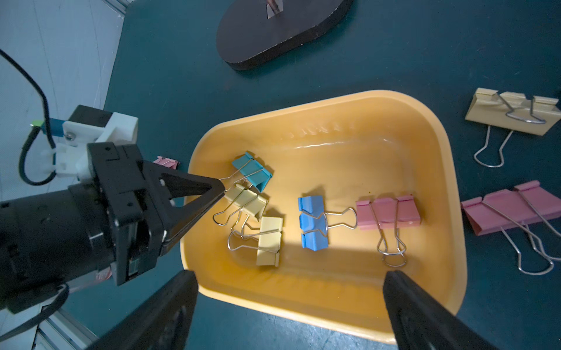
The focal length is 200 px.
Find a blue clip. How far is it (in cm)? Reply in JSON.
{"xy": [246, 164], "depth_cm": 26.2}
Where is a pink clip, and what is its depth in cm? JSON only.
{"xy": [488, 221], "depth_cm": 15.6}
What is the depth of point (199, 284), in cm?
19.8
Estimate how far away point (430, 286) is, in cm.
14.8
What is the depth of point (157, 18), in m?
0.477
